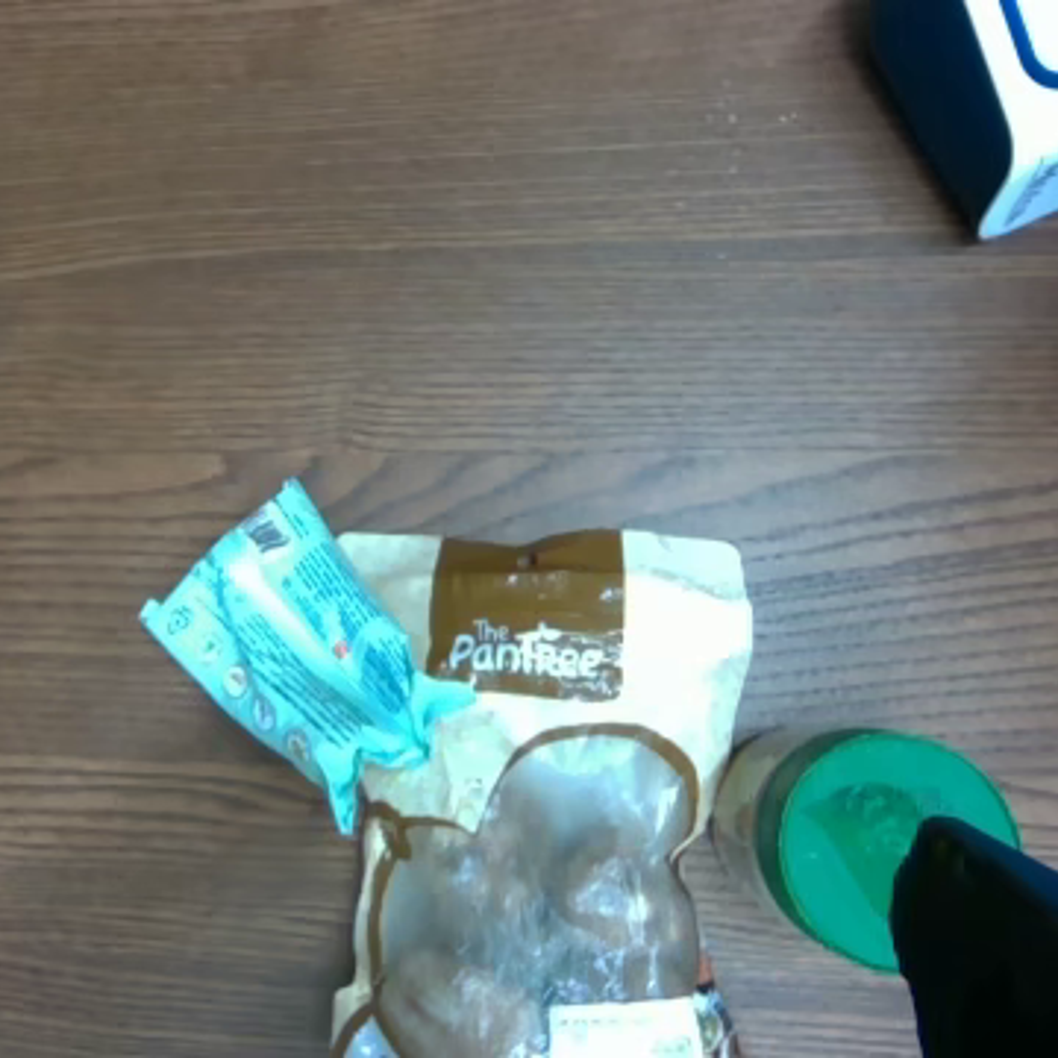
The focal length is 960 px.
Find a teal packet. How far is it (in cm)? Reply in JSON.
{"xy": [271, 627], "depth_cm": 33.5}
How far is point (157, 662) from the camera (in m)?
0.376
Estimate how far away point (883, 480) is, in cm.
36.3
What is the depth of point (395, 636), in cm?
31.7
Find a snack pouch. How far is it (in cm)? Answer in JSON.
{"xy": [527, 927], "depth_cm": 31.3}
